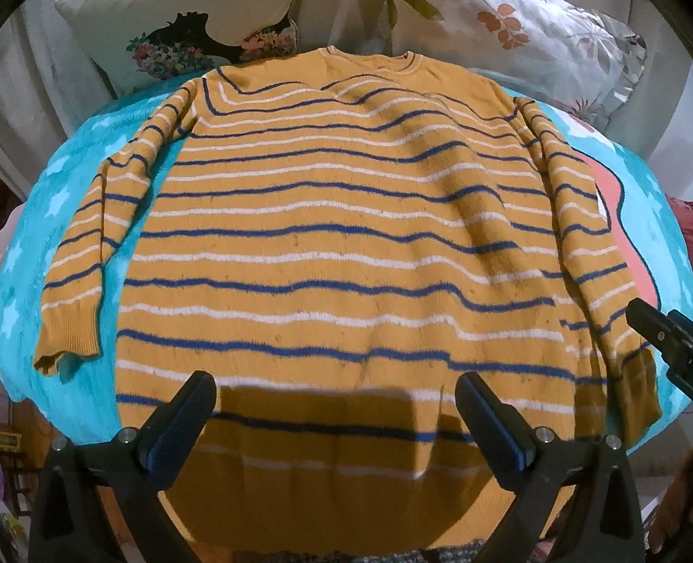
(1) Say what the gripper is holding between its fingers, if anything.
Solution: The gripper isn't holding anything between its fingers.
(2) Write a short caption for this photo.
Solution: Striped mustard sweater spread on a bed
(3) quick q: the surface at 458,389 farther from cam than the orange-yellow sweater at 331,258?
Solution: No.
(4) The surface at 370,194 or the surface at 437,475: which one is farther away from the camera?
Solution: The surface at 370,194.
(5) Tell me the distance from the viewpoint to the surface at 105,278. No need to be exact. Write numbers in words.
Solution: Sixteen centimetres.
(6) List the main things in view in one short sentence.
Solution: A striped mustard-yellow sweater, a blue patterned cover beneath it, printed pillows and black gripper fingers are in view.
